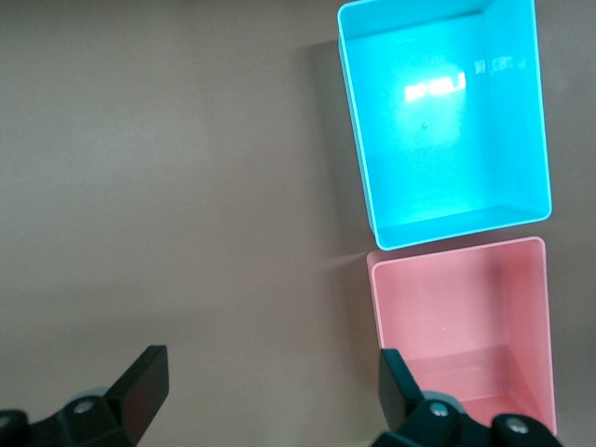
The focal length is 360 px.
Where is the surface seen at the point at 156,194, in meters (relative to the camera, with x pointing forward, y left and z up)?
(0.578, 0.231, 0.050)

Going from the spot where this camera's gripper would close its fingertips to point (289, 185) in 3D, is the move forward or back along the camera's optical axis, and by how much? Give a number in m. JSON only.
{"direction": "forward", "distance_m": 0.409}

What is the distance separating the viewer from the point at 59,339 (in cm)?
61.9

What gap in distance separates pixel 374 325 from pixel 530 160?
0.339 meters

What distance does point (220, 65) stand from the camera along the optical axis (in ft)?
1.789

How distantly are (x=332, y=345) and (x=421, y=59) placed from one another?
478 mm

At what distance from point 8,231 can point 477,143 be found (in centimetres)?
77.1

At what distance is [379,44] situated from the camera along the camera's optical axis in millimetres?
536

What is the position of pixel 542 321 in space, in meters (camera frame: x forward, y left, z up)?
(0.524, -0.355, -0.142)

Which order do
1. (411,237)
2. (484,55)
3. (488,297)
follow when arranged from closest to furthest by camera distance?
(411,237)
(484,55)
(488,297)

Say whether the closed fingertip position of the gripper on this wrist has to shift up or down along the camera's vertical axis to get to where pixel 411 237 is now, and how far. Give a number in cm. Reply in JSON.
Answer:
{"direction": "up", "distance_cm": 4.3}

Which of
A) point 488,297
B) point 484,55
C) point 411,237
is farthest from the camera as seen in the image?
point 488,297

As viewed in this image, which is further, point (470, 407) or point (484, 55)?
point (470, 407)

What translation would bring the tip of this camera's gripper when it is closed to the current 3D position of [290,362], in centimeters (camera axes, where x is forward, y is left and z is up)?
(45.6, 0.7, -17.8)

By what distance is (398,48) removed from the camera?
53.7cm

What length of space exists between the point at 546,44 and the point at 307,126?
1.227 feet

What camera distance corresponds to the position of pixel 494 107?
21.33 inches

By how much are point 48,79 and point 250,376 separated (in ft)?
1.901

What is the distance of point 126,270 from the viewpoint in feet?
1.962

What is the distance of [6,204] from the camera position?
0.583 metres

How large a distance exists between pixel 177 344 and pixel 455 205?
519 mm

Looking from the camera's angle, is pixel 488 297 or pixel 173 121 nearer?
pixel 173 121

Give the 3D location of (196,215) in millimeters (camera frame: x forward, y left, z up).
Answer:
(582, 169, 15)

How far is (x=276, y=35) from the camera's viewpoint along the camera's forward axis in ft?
1.764

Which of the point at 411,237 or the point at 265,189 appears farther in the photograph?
the point at 265,189

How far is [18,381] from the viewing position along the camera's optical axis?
632 mm

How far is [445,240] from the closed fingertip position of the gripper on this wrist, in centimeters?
42.6
